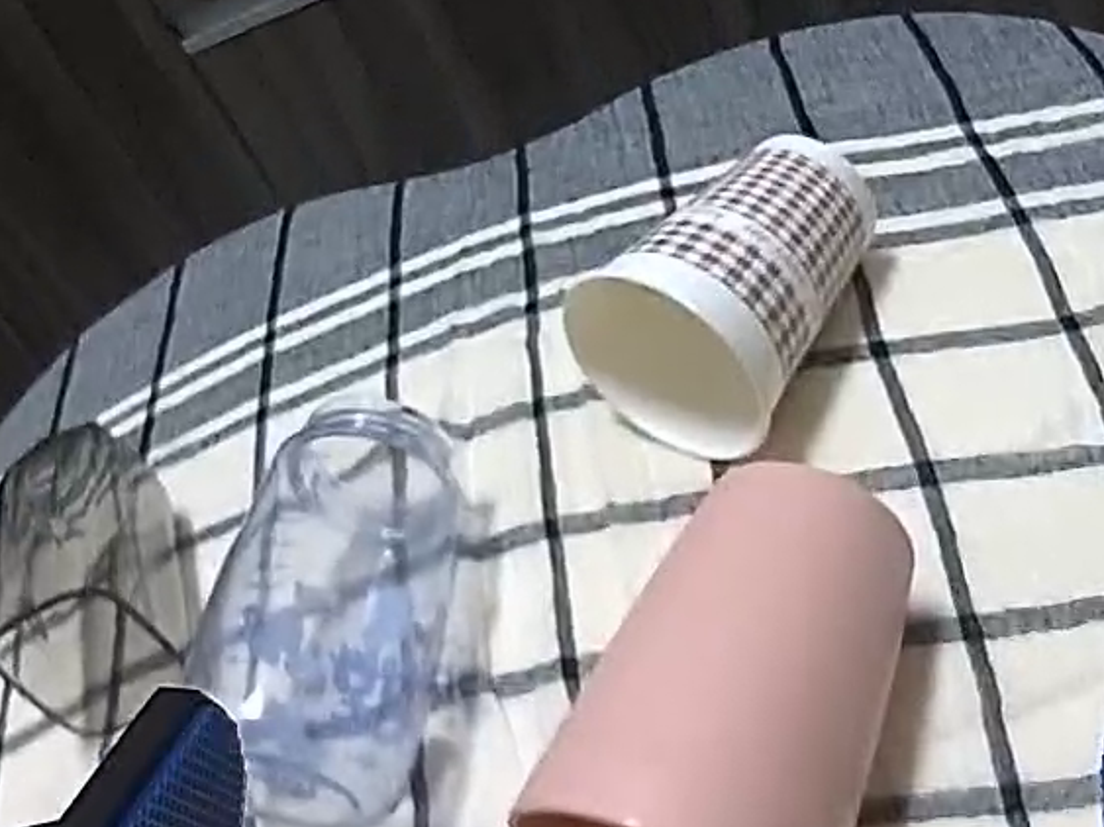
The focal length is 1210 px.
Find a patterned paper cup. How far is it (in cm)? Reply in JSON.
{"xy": [722, 291], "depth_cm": 34.6}
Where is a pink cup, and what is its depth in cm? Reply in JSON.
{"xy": [722, 731], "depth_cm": 24.4}
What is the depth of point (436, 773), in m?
0.338
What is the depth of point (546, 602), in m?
0.369
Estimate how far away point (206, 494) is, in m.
0.456
